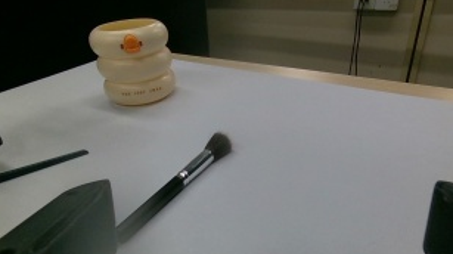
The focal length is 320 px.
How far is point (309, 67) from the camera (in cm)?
160.7
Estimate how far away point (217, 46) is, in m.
1.819
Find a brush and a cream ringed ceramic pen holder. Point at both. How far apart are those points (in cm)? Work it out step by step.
Brush: pixel (217, 149), depth: about 31.2 cm
Cream ringed ceramic pen holder: pixel (126, 40), depth: about 38.9 cm
Difference in the image plane: about 18.1 cm
Depth difference = 38.9 - 31.2 = 7.7 cm
Straight-line distance = sqrt(difference in the image plane^2 + depth difference^2) = sqrt(18.1^2 + 7.7^2) = 19.7 cm
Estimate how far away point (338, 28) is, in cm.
144.3
